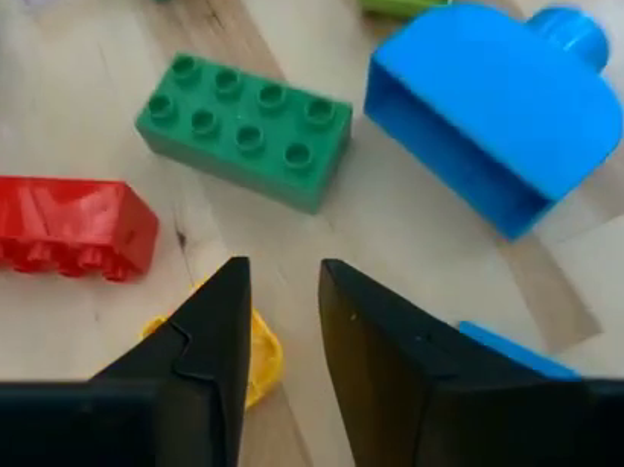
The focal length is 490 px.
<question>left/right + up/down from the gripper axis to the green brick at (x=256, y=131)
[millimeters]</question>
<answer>Move the gripper 6 millimeters left and 22 millimeters up.</answer>
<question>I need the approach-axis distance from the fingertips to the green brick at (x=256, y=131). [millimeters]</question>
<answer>It's 55 millimeters.</answer>
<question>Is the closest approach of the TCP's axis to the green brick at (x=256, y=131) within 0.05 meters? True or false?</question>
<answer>True</answer>
